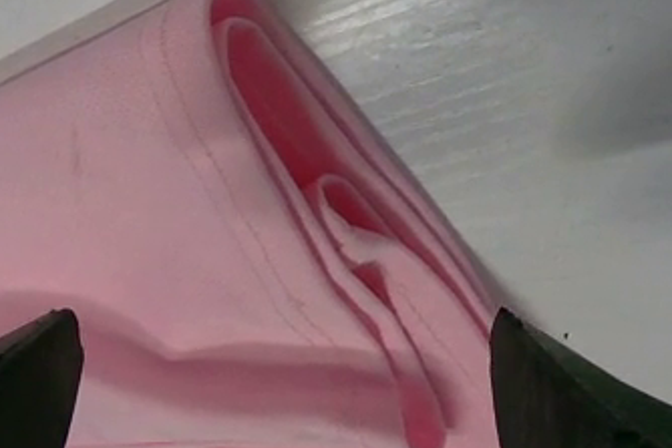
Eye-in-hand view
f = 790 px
[request] What forward distance along the gripper's axis separates the fingertips from the pink cloth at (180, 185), in millimeters? Number only.
[reply] 49
[request] Say whether the arm needs to shift left or right to align with the pink cloth.
[reply] left
